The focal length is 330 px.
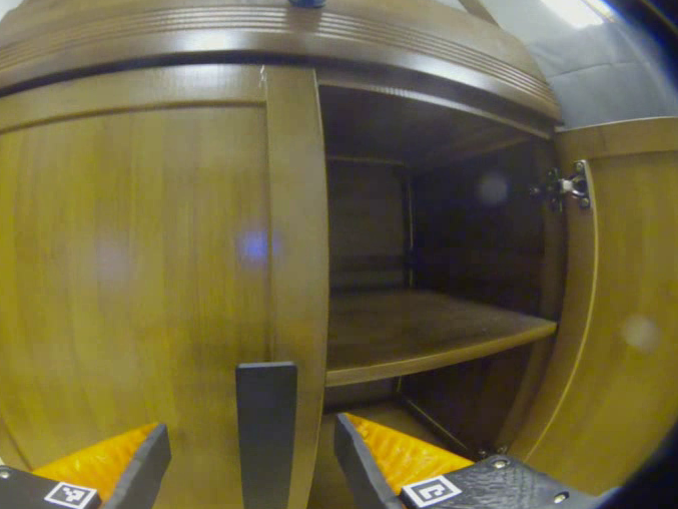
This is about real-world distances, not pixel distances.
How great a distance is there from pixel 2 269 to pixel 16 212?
0.139 ft

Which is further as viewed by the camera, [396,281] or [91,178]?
[396,281]

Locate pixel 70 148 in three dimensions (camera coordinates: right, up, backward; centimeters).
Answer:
(-15.1, 7.5, -12.9)

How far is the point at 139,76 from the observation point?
143 millimetres

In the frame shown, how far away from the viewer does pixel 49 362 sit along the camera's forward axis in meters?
0.128

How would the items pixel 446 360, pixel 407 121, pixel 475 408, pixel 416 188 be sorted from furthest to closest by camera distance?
1. pixel 416 188
2. pixel 475 408
3. pixel 407 121
4. pixel 446 360

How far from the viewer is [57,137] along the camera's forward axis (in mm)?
124

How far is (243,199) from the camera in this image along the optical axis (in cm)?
17.2

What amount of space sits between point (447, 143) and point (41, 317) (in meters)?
0.465

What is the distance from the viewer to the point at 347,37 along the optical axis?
0.633ft

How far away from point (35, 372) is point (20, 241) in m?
0.101

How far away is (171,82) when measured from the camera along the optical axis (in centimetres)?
15.2

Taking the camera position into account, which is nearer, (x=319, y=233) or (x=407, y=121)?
(x=319, y=233)

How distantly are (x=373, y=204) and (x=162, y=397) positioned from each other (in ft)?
1.711

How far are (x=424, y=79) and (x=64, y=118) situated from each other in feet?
0.871

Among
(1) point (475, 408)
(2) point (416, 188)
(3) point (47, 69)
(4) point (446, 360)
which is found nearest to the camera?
(3) point (47, 69)

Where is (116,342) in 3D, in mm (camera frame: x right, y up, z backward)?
(-126, -60, -147)

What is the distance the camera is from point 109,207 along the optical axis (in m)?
0.142

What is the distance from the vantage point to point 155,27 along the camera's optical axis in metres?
0.143

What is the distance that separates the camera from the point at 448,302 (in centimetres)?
43.3

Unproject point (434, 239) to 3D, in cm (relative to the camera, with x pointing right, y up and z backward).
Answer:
(17.1, 2.9, -55.3)

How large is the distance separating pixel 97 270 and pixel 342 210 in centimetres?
48.0

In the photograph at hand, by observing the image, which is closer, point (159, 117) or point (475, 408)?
point (159, 117)
